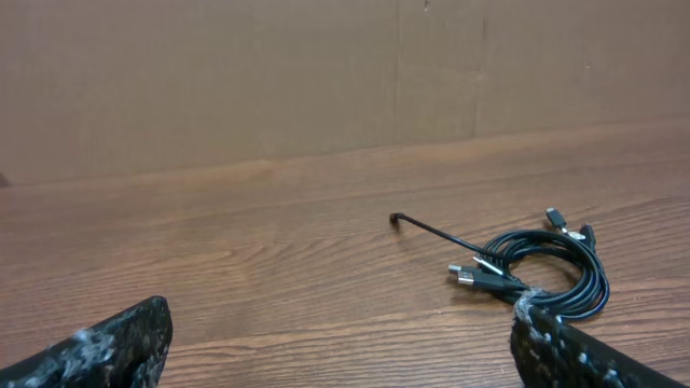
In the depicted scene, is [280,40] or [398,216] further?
[280,40]

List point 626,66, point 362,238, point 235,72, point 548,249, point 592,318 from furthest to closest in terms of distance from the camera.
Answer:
point 626,66
point 235,72
point 362,238
point 548,249
point 592,318

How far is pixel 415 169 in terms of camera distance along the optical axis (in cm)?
54.4

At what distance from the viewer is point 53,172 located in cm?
58.8

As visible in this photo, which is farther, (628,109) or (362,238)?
(628,109)

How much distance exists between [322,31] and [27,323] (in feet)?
1.635

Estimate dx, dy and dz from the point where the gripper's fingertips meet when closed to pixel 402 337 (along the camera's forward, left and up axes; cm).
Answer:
(18.9, -4.7, -8.2)

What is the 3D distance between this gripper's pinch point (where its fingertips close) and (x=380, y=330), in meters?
0.214

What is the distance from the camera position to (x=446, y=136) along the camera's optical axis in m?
0.637

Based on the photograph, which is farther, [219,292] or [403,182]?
[403,182]

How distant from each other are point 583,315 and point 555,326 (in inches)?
10.23

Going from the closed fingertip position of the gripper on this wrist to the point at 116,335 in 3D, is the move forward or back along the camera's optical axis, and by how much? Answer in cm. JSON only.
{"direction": "back", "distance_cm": 2.2}

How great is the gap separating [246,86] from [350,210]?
27.4 centimetres

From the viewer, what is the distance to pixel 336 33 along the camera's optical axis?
0.536m

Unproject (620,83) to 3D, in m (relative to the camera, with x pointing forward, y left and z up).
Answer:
(0.628, -0.497, 0.202)

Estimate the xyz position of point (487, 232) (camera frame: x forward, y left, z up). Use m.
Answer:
(0.394, -0.160, -0.042)

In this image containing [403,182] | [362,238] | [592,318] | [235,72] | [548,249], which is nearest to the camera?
[592,318]

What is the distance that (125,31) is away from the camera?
0.501 meters

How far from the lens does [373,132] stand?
0.616 m

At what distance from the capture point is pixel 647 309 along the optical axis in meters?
0.290

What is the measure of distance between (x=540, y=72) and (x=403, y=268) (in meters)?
0.471

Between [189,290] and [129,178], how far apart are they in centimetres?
34.2

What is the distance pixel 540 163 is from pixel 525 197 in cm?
11.7

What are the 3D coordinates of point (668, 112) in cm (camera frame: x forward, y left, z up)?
(66.8, -62.1, 15.8)

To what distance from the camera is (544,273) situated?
13.14 inches

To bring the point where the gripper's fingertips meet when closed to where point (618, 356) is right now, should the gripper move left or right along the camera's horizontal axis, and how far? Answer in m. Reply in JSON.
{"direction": "right", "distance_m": 0.052}

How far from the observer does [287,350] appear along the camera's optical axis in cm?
28.0
